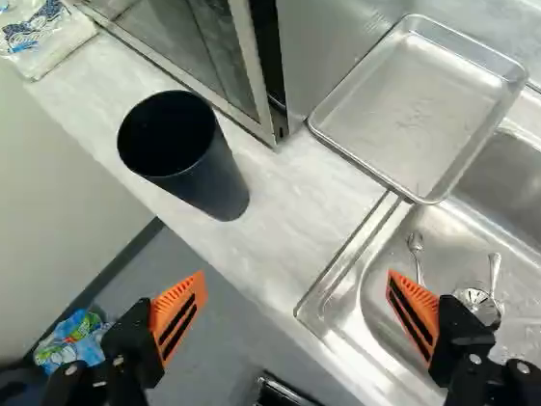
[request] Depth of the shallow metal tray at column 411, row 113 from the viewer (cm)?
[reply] 36.9 cm
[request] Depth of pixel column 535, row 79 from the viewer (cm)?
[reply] 35.3 cm
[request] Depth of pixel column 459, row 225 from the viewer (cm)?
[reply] 47.3 cm
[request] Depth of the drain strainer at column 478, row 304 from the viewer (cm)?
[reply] 42.8 cm
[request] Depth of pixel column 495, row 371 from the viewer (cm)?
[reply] 8.4 cm
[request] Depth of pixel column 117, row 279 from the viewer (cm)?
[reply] 128.2 cm
